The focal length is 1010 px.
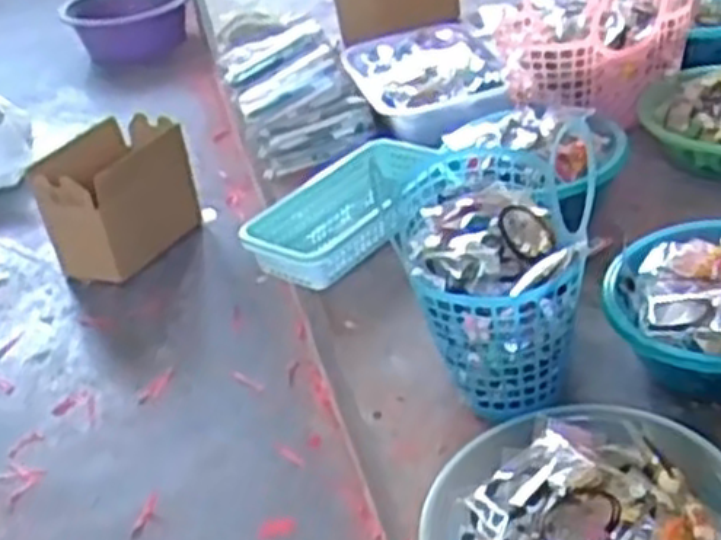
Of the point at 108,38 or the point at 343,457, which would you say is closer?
the point at 343,457

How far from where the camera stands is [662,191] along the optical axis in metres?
1.345

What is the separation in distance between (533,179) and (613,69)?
0.303m

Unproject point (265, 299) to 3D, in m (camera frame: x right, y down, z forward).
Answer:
(-0.134, 0.042, 1.493)

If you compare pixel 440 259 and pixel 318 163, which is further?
pixel 318 163

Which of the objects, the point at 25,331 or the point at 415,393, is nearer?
the point at 415,393

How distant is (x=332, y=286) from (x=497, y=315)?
14.60 inches

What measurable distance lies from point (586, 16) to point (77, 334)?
0.861 metres

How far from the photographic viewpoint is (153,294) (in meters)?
1.579

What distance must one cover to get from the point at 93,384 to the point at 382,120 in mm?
539

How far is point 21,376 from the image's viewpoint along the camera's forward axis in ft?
4.808

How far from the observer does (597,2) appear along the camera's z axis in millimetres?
1388

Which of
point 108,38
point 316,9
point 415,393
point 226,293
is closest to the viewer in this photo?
point 415,393

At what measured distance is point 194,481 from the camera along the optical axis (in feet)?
4.040

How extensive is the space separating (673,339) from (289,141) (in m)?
0.736

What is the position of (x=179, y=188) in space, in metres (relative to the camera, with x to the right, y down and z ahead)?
(-0.291, -0.133, 1.704)

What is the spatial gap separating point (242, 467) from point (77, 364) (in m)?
0.356

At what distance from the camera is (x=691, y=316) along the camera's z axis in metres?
0.897

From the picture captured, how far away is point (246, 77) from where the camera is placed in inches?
61.87

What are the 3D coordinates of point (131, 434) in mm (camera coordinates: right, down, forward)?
(-287, 209, 1328)

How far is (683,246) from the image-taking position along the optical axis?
0.976m

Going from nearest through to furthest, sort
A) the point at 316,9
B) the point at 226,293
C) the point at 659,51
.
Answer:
the point at 659,51
the point at 226,293
the point at 316,9

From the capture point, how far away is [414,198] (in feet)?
3.666
